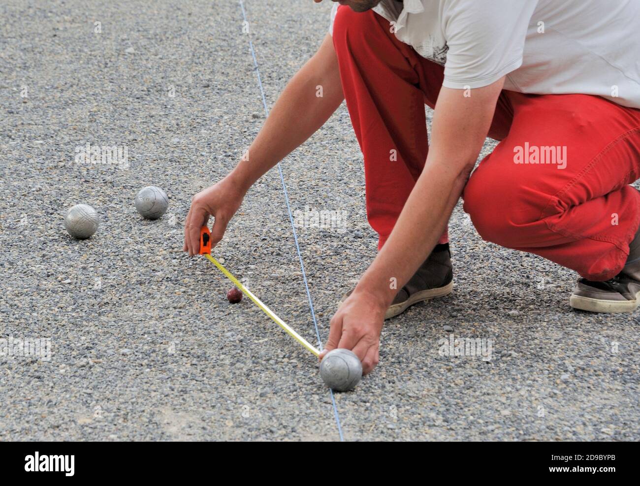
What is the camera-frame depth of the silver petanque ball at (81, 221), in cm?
242.4
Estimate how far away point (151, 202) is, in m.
2.557
